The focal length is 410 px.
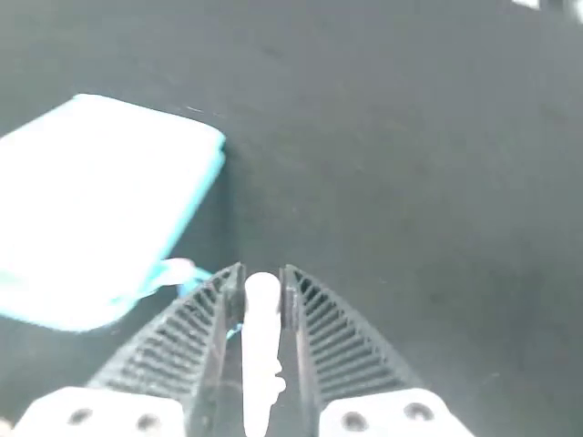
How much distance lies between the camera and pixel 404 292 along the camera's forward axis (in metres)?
0.329

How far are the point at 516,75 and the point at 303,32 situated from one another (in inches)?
7.70

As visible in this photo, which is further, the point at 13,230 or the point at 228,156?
the point at 228,156

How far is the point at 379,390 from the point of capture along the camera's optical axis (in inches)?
3.30

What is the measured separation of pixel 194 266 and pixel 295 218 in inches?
3.58

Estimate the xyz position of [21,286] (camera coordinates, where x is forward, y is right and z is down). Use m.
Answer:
(0.236, -0.151, 0.041)

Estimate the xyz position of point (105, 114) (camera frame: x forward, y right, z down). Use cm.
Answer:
(33.4, -14.6, -8.1)

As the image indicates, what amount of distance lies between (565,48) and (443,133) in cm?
14.5

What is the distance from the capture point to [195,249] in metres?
0.336

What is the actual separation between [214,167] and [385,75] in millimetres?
174

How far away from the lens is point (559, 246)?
1.107ft

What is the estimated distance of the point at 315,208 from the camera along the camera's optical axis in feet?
1.134

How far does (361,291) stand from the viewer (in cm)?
32.9

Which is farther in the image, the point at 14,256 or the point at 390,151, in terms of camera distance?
the point at 390,151

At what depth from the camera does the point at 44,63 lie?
1.231ft

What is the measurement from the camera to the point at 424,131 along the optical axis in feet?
1.182

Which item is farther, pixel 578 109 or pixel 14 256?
pixel 578 109
